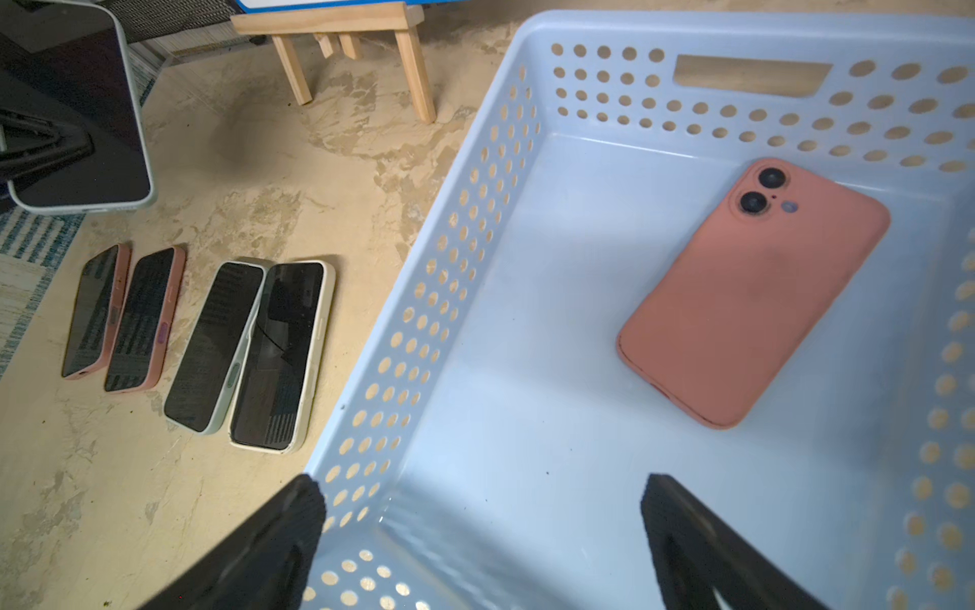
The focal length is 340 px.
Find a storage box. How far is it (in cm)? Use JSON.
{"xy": [607, 95], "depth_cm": 23.1}
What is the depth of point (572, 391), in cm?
22.0
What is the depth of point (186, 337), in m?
0.362
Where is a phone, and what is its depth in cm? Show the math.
Location: (749, 295)
Edges: (665, 396), (831, 181)
Apparent span = sqrt((831 - 665)**2 + (396 - 181)**2) = 272 px
Real span ~ 15.3 cm
Depth = focal length * real span / apparent span = 340 * 15.3 / 272 = 19.1 cm
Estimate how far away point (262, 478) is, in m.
0.283
